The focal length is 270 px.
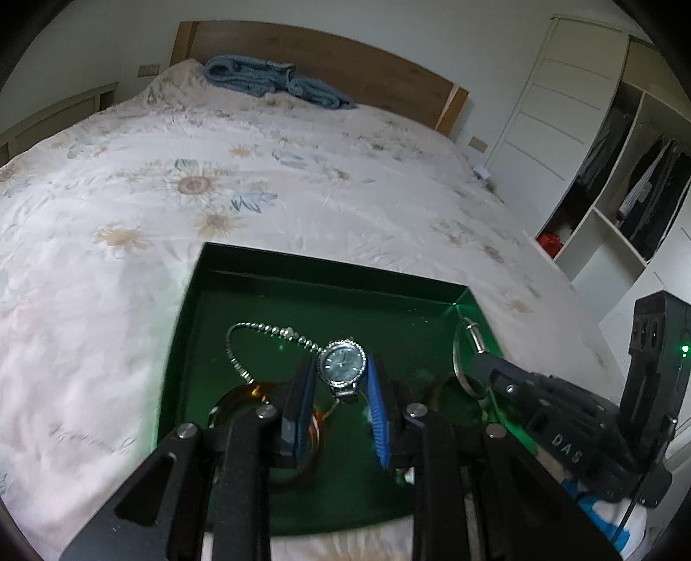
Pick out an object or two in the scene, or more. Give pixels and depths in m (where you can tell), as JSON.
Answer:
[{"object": "folded blue blanket", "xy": [268, 80], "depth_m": 0.892}, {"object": "silver chain bracelet", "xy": [276, 331]}, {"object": "green tray", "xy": [328, 276], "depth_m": 0.261}, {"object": "silver watch", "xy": [343, 362], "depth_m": 0.114}, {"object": "open wardrobe", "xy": [626, 172]}]

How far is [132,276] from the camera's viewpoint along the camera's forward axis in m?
0.192

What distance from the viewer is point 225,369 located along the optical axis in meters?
0.176

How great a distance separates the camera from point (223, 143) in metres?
0.482

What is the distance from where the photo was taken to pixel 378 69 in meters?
1.142

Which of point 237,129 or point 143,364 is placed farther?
point 237,129

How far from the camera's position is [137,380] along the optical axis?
140mm

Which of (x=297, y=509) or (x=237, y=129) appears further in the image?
(x=237, y=129)

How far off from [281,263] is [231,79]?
3.893 ft

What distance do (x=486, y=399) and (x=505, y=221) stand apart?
0.763 meters

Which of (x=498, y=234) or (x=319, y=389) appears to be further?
(x=498, y=234)

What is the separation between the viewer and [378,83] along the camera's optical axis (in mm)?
1201

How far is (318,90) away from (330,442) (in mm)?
1349

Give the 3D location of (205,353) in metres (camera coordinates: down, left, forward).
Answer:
(0.047, 0.103, 0.178)

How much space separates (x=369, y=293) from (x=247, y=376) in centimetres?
15.5

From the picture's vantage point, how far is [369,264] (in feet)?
1.044

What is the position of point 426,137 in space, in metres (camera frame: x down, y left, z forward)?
(-0.784, -0.428, 1.147)

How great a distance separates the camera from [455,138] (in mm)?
1583
